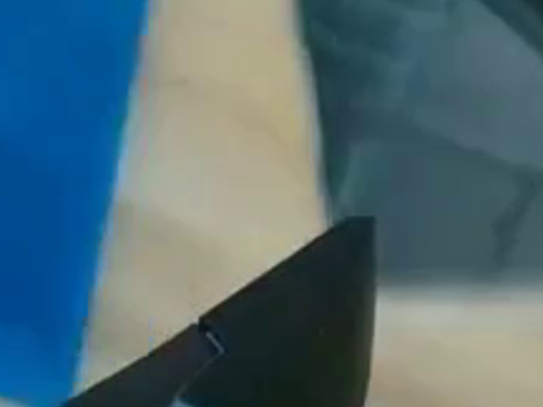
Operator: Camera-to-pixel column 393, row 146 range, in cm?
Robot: 23.7 cm
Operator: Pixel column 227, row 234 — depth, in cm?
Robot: 26.9 cm
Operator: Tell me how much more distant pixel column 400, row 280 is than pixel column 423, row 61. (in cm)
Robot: 3.4 cm
